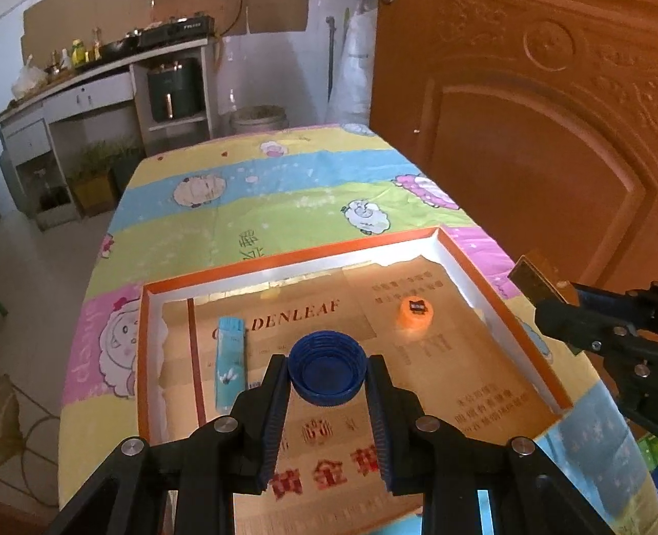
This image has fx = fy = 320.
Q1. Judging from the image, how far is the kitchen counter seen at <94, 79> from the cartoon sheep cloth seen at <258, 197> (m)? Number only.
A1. 1.274

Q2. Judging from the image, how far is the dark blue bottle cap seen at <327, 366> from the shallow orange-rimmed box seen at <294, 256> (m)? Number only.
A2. 0.178

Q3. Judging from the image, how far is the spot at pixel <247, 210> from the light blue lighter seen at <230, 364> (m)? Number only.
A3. 0.229

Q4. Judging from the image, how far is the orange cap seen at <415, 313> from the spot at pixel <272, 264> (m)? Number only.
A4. 0.133

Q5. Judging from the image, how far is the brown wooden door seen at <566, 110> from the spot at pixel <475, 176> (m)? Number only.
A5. 0.243

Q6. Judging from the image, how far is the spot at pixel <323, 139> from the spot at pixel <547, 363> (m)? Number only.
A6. 0.530

